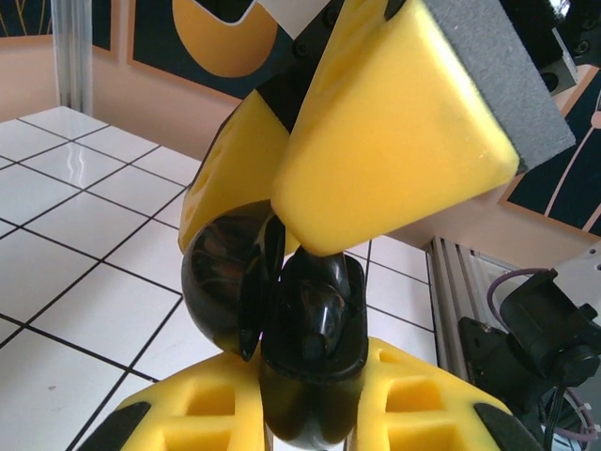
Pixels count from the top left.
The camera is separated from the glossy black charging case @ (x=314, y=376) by 6.1 centimeters.
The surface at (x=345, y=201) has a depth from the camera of 6.0 centimeters.
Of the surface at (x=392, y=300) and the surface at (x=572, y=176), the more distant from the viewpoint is the surface at (x=572, y=176).
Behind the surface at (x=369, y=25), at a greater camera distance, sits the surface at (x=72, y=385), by 23.2 centimeters.
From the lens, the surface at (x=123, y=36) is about 63.7 centimeters away.
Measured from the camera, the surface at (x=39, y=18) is 58.8 centimeters away.
